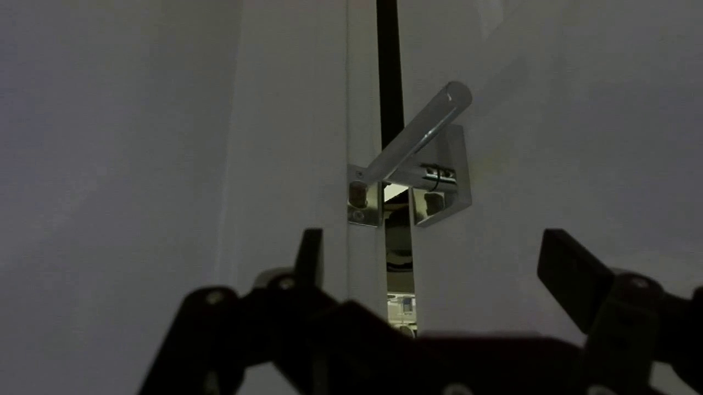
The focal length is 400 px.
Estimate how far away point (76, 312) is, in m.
0.261
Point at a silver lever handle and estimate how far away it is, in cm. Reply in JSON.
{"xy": [450, 102], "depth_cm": 23.6}
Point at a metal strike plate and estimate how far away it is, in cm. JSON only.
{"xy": [364, 196], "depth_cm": 37.2}
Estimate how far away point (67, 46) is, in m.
0.322
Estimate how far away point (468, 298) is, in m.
0.306
